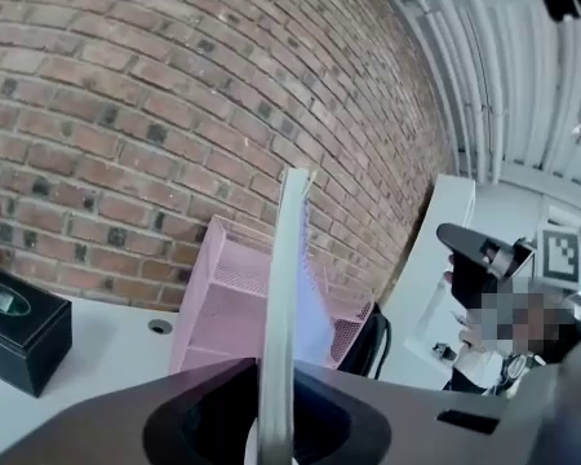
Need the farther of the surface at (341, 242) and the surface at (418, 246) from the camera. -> the surface at (418, 246)
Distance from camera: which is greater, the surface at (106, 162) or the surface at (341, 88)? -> the surface at (341, 88)
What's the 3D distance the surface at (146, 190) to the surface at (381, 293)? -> 143.8 cm
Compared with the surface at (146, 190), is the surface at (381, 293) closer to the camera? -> no
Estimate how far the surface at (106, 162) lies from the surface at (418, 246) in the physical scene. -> 153.2 cm
